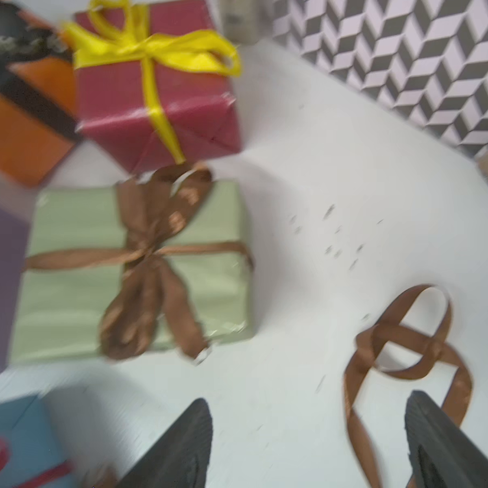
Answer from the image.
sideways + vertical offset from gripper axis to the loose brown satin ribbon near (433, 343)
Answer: Right 16 cm, then down 13 cm.
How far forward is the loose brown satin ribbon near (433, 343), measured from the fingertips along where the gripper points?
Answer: Roughly 16 cm.
